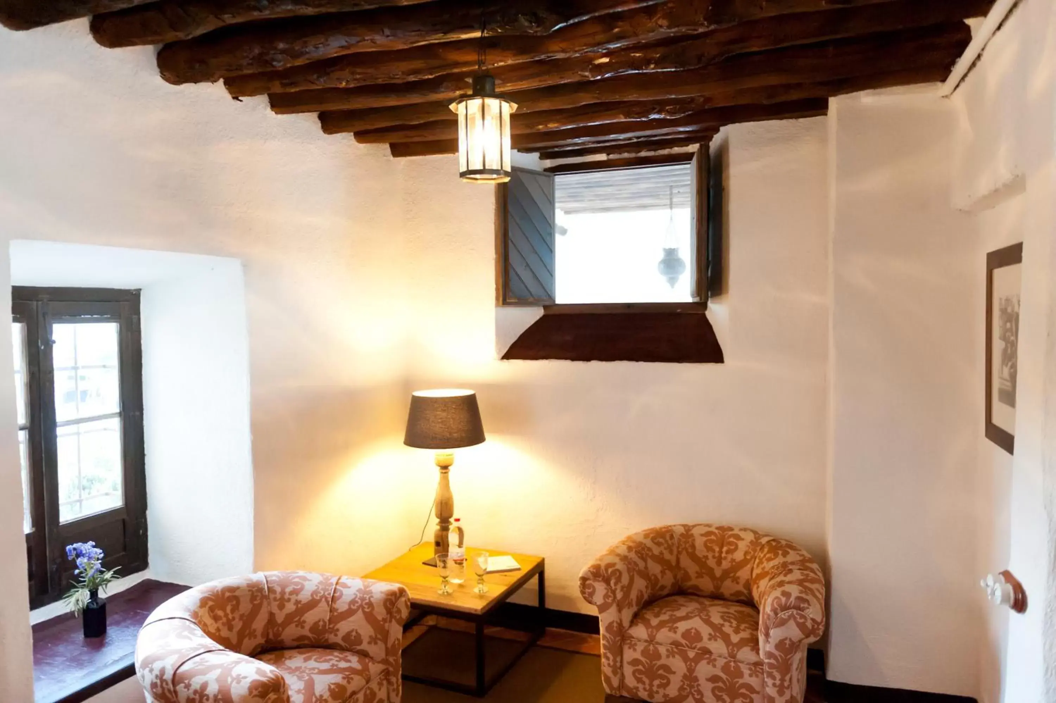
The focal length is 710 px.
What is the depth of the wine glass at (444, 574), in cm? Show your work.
Endpoints: (442, 553), (445, 594)
True size: about 18.9 cm
Apparent size = sqrt((445 - 442)^2 + (594 - 553)^2) = 41 px
Depth = focal length * true size / apparent size = 710 * 18.9 / 41 = 327.3 cm
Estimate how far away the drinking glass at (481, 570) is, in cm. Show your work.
Endpoints: (482, 552), (479, 594)
True size: about 18.8 cm
Apparent size = sqrt((482 - 479)^2 + (594 - 552)^2) = 42 px
Depth = focal length * true size / apparent size = 710 * 18.8 / 42 = 317.8 cm
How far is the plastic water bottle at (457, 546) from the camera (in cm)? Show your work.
Endpoints: (456, 518), (458, 583)
True size: about 30.2 cm
Apparent size = sqrt((458 - 456)^2 + (583 - 518)^2) = 65 px
Depth = focal length * true size / apparent size = 710 * 30.2 / 65 = 329.9 cm
